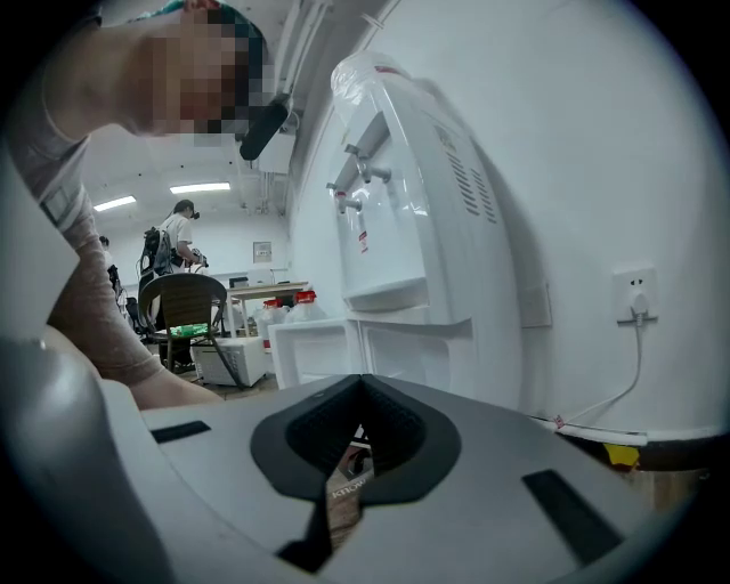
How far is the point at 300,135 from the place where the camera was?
2.055m

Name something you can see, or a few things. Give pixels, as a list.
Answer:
- chair (183, 307)

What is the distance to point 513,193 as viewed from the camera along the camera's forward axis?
27.6 cm

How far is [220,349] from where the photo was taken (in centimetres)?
76.2

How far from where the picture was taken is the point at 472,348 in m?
0.182

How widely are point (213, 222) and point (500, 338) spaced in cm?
543.8

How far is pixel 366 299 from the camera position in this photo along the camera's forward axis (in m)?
0.260

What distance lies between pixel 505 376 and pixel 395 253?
0.297 metres

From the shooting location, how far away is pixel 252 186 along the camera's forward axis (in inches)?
123.08

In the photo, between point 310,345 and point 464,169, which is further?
point 310,345

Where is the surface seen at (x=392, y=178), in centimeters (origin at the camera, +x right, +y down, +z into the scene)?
(4.8, -19.1, 26.2)

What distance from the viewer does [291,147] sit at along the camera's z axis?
83.02 inches

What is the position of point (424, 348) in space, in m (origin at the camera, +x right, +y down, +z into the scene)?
(0.171, 0.166, 0.458)

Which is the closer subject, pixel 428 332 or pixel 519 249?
pixel 428 332

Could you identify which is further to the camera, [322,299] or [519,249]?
[322,299]

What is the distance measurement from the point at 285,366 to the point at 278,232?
4596mm

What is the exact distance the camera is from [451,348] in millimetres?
209

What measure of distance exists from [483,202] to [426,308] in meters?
0.249
